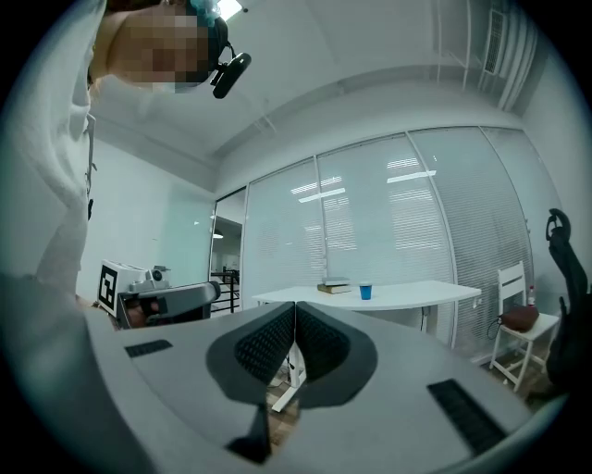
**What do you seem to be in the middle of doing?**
My gripper is closed and empty and a person is close by, so I may be getting set up to handle the things on the table.

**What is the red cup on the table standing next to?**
The cup is blue; it's beside some books.

**Estimate the distance from the camera to the spot at pixel (208, 171). (in centimetres) Answer in JSON.**
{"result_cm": 244}

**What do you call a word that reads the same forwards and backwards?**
A palindrome

**Which has the larger depth value, the white curved table at pixel (416, 297) or the spot at pixel (265, 292)? Answer in JSON.**
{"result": "spot at pixel (265, 292)"}

**Say how far the white curved table at pixel (416, 297) is from the spot at pixel (285, 125). (in centimetres) Answer in JSON.**
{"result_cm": 266}

**is the spot at pixel (382, 141) closer than 90 cm to the camera
Answer in JSON.**
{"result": false}

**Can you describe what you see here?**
Past my gripper's dark textured fingers is a bright room with glass partition walls, a white table holding a blue cup and some stacked books, a white chair to the right, and a person leaning in at the upper left.

